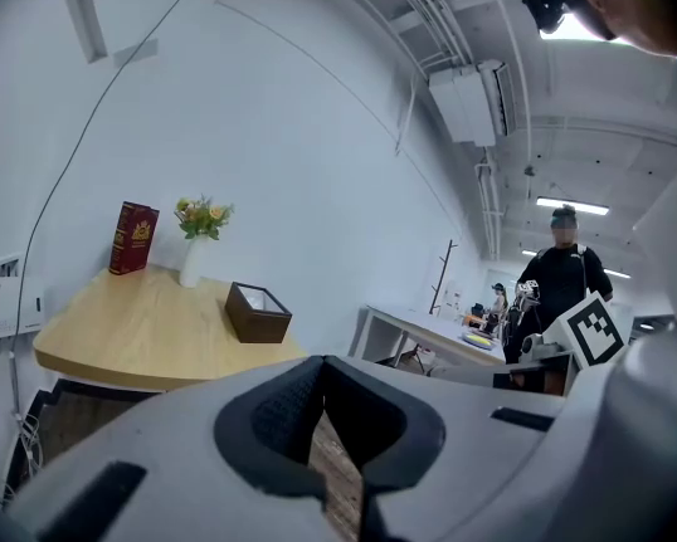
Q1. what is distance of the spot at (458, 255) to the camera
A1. 123.0 inches.

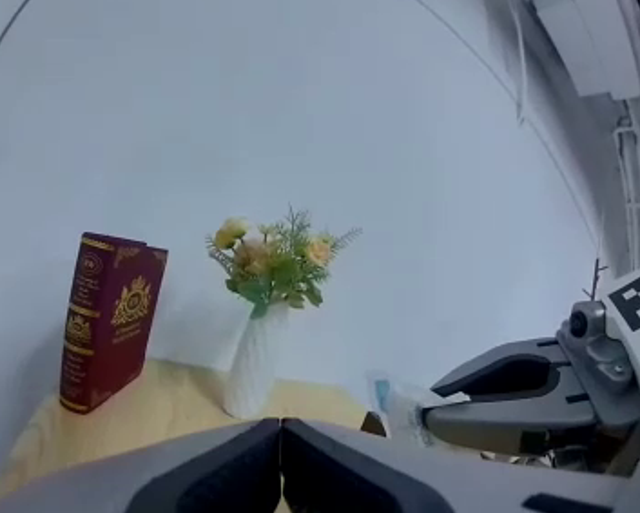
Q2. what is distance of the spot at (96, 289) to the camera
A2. 9.5 inches.

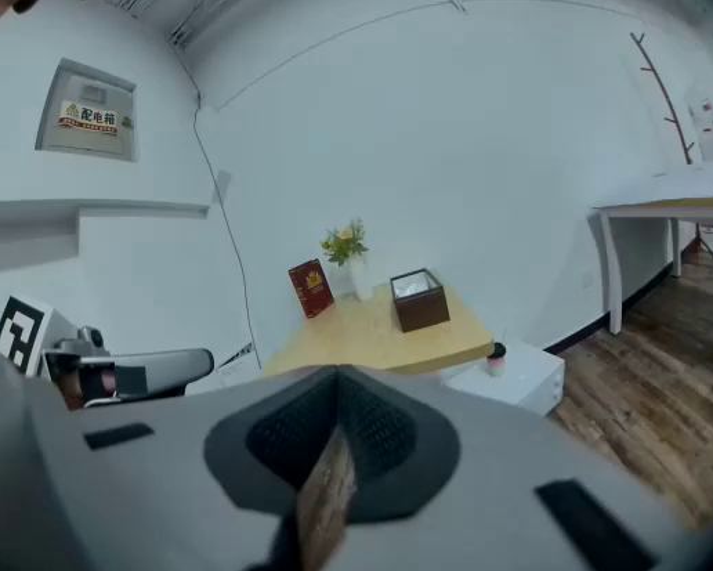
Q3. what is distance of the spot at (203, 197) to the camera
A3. 36.8 inches.

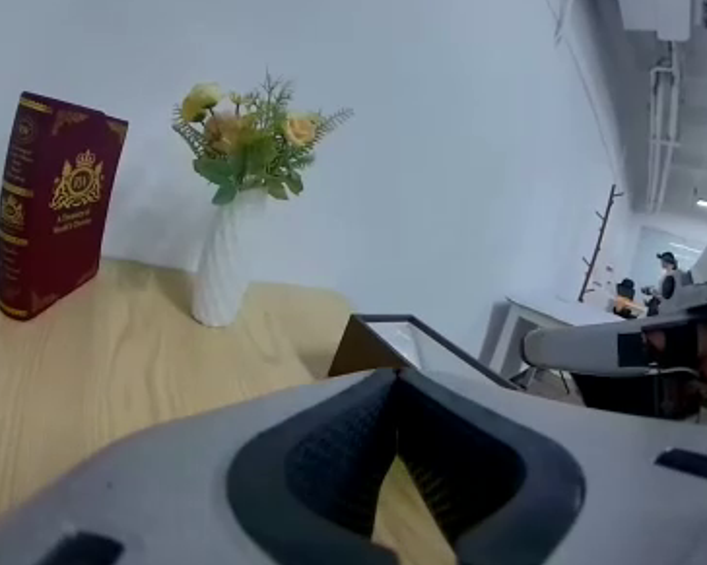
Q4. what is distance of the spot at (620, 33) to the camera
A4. 52.5 inches.

